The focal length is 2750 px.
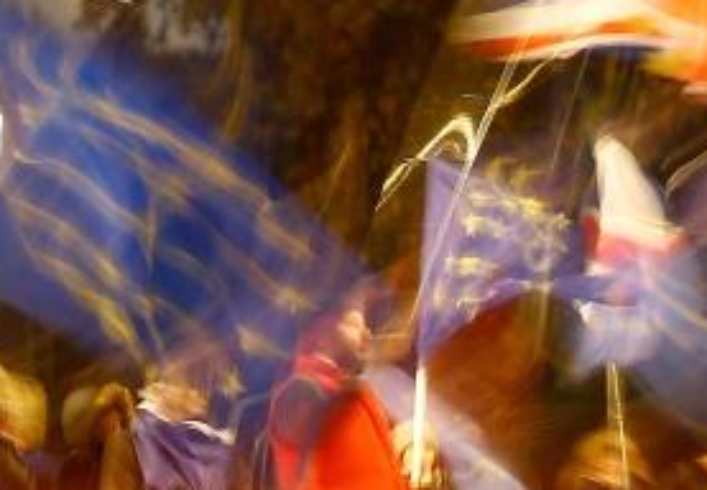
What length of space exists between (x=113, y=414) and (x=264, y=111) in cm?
1116

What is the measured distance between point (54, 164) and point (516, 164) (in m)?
2.46

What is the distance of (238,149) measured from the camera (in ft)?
63.6

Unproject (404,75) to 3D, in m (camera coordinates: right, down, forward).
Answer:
(0.38, -1.28, 20.77)

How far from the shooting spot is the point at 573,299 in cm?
1132

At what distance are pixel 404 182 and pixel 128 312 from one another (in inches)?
113

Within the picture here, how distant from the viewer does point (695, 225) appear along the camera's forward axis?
40.5 feet

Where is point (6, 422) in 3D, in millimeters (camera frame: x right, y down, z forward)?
(-1298, 663, 10263)

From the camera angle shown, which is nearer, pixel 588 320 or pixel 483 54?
pixel 588 320

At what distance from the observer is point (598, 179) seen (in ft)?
42.0

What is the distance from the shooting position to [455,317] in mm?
11759

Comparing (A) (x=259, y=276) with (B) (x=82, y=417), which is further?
(A) (x=259, y=276)

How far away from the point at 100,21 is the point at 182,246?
5.98 m

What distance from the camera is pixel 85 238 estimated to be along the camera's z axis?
1457 cm

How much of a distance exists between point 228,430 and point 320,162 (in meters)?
9.27

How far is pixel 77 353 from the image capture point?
50.1 feet

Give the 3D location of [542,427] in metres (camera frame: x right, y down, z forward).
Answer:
(0.75, 0.72, 10.87)

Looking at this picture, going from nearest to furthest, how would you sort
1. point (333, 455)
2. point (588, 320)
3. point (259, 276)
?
point (333, 455)
point (588, 320)
point (259, 276)

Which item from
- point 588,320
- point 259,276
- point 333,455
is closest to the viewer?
point 333,455

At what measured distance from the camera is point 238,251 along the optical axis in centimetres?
1481

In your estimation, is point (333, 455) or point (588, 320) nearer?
point (333, 455)

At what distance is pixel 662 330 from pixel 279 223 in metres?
5.63

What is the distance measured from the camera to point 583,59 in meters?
15.8
